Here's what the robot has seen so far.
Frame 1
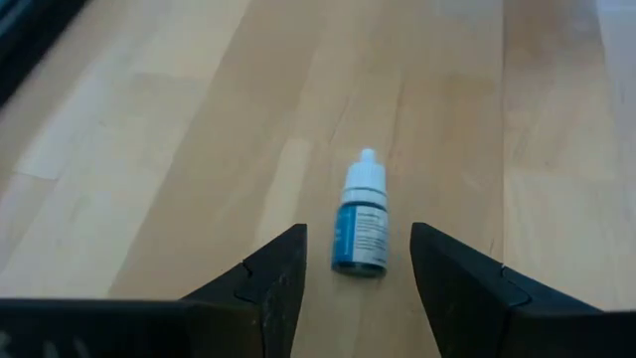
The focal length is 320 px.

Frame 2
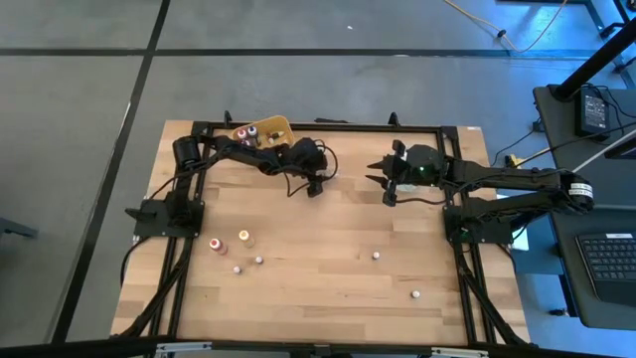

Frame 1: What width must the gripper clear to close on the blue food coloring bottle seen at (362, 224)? 0.8 inches
